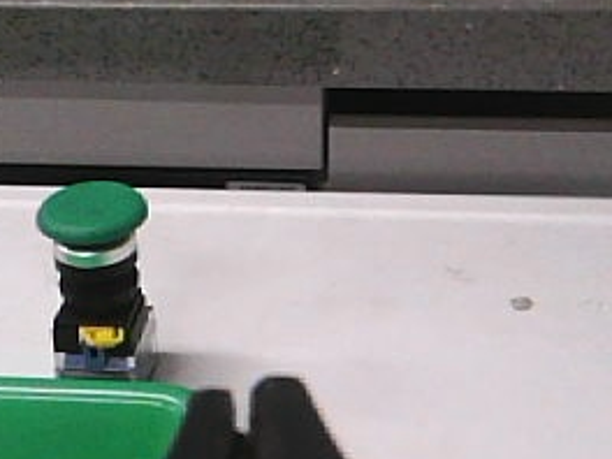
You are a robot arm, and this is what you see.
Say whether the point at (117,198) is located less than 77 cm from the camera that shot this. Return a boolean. True
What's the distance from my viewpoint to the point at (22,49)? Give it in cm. 52.1
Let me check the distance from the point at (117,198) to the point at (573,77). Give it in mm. 225
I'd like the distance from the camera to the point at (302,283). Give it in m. 0.489
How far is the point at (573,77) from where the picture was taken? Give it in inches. 20.2
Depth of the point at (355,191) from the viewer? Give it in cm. 57.1
